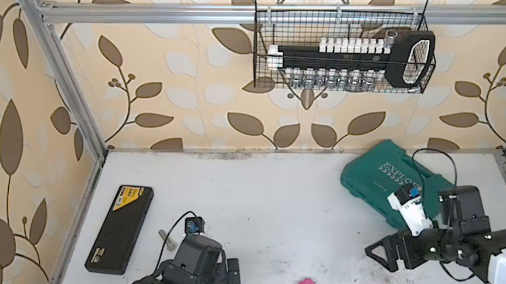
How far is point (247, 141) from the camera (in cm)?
124.2
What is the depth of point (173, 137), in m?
1.23
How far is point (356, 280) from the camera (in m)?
0.97
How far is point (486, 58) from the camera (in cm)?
104.3
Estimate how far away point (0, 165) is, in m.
0.85
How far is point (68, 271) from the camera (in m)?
1.01
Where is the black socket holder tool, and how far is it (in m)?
(405, 59), 0.849 m
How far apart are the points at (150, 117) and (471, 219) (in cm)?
86.0
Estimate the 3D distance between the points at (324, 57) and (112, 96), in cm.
59.2
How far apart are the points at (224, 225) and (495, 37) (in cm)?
78.6
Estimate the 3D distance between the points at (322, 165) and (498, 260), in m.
0.67
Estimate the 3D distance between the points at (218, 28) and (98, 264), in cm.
60.6
